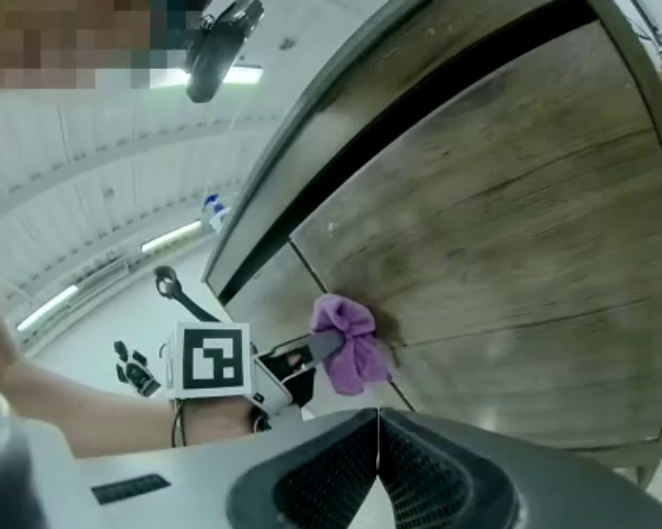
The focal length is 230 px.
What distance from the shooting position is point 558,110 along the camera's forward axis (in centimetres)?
9.6

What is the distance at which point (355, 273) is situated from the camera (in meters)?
0.275

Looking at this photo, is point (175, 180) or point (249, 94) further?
point (175, 180)

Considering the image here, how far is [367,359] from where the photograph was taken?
0.286 metres

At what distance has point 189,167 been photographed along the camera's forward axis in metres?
3.366

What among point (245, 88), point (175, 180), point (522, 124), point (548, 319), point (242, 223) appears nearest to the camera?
point (522, 124)

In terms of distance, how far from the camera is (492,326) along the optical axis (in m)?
0.189

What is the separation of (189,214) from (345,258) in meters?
4.751

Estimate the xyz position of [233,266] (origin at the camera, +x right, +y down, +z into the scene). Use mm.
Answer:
(-189, 1, 450)

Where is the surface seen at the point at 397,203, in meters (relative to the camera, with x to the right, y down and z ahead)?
(0.059, -0.056, 0.205)

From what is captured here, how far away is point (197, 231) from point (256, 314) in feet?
17.687

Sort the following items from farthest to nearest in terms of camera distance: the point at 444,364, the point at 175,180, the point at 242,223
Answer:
the point at 175,180
the point at 242,223
the point at 444,364

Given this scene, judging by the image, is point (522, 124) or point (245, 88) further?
point (245, 88)

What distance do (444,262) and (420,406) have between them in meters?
0.261

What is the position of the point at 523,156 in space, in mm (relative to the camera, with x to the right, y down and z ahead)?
(130, -80, 124)

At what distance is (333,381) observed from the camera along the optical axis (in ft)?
0.910

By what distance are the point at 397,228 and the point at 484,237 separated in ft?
0.262

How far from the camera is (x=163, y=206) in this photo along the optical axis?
370.3 cm

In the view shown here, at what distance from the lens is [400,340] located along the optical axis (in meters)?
0.277

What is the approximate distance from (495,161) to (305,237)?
0.224 meters

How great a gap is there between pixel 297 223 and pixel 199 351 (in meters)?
0.182

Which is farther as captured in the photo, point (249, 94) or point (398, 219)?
point (249, 94)

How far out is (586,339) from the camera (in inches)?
5.06
